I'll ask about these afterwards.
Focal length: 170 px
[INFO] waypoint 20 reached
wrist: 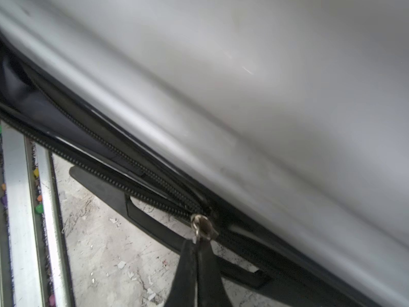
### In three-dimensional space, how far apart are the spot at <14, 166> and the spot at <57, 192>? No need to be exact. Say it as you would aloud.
five centimetres

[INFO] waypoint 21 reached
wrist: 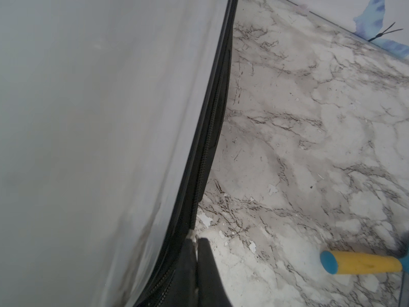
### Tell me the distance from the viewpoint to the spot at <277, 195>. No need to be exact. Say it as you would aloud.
twenty-six centimetres

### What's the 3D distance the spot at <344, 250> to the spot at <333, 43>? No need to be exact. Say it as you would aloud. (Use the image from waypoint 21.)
thirty-two centimetres

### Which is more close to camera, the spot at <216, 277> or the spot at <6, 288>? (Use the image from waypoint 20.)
the spot at <216, 277>

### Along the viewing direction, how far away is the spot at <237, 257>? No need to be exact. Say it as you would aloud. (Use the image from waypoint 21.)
twenty-three centimetres

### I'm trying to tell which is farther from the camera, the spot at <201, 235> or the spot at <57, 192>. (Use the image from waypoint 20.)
the spot at <57, 192>

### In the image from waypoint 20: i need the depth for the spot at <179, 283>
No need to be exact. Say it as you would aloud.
six centimetres

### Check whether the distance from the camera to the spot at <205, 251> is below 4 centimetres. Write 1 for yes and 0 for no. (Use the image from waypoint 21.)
0

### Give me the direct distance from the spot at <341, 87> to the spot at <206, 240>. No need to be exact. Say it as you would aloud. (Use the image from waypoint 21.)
thirty-five centimetres

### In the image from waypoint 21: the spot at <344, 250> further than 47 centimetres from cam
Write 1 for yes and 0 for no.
0

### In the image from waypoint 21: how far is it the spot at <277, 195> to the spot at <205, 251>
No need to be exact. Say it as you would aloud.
twenty centimetres

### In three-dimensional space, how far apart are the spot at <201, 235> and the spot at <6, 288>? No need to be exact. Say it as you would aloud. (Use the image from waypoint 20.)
twenty-one centimetres

